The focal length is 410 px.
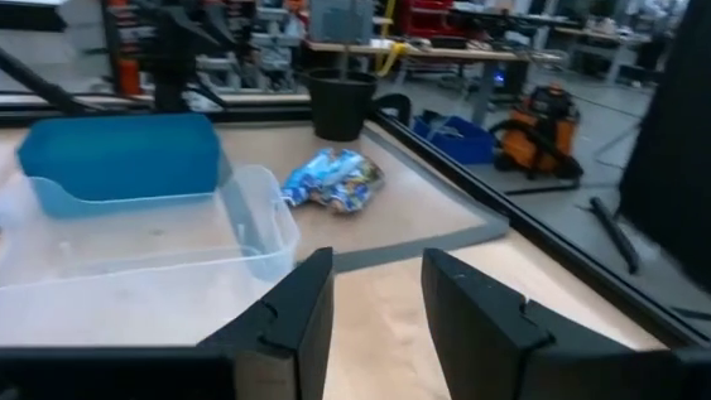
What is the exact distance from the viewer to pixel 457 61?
2.356 metres

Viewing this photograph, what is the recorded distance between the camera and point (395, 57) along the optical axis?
2.146 m

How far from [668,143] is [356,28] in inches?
61.30

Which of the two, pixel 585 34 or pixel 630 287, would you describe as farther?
pixel 585 34

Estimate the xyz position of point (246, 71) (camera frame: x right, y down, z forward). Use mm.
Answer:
(-591, -698, 2174)

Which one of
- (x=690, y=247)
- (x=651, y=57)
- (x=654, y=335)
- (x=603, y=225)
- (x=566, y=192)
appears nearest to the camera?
(x=654, y=335)

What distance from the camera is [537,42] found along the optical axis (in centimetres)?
341.1

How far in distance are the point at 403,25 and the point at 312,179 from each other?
3.689 m

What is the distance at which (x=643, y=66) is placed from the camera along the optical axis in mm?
4338

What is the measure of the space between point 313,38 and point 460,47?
0.939 m

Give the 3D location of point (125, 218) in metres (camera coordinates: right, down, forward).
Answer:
(-0.231, 0.019, 0.400)

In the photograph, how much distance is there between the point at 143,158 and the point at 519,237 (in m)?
0.394

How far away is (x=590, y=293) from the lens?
0.368 meters

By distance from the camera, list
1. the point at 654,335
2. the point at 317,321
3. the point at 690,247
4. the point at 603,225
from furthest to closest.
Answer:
the point at 603,225 > the point at 690,247 > the point at 654,335 > the point at 317,321

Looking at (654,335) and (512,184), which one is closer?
(654,335)

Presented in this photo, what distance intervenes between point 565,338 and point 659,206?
2.310 m

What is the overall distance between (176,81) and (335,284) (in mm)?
462

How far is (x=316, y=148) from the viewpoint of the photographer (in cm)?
61.1

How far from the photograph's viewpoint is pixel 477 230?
0.443m

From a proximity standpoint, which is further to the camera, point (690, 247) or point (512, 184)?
point (512, 184)

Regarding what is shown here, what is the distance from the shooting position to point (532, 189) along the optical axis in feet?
7.566

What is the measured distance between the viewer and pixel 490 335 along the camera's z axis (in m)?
0.070

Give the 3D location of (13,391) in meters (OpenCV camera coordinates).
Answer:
(-0.030, 0.017, 0.034)
